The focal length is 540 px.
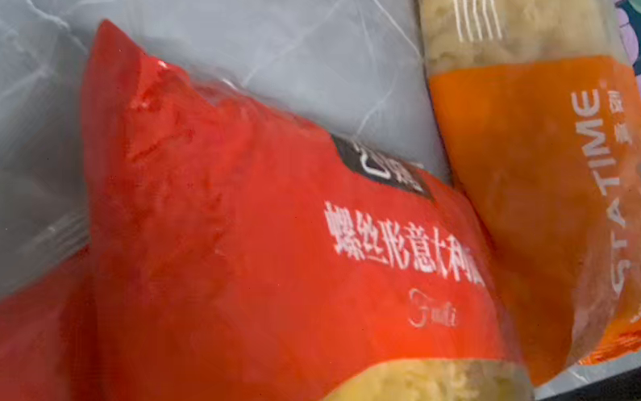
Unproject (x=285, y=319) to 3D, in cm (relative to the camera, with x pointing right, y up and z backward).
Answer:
(-0.9, -2.6, -12.1)

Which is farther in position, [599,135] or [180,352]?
[599,135]

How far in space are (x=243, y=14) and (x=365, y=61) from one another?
6.7 cm

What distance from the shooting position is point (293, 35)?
219 mm

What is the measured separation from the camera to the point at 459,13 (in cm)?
27.5

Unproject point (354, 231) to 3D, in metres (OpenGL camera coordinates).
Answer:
(0.008, -0.008, -0.149)

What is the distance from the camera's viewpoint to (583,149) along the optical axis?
281 millimetres

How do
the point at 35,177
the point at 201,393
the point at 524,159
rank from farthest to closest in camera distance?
the point at 524,159 → the point at 35,177 → the point at 201,393

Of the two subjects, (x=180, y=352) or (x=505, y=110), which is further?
(x=505, y=110)

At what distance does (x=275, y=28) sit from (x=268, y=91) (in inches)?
1.05

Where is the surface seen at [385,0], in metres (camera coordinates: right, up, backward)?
(0.029, 0.089, -0.268)

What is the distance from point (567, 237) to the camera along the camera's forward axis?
0.870 ft

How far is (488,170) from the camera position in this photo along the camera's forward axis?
0.270 metres

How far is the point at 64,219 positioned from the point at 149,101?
4.3 centimetres

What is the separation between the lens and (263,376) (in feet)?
0.368

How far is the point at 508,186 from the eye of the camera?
0.269 meters

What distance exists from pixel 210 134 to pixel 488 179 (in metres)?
0.174

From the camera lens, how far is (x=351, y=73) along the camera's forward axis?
239 mm

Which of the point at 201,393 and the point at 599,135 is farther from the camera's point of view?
the point at 599,135

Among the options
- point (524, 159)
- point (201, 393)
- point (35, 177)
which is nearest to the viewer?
point (201, 393)

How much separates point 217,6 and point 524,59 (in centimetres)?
16.5

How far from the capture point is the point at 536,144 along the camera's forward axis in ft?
0.899

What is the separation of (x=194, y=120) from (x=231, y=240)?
30 millimetres
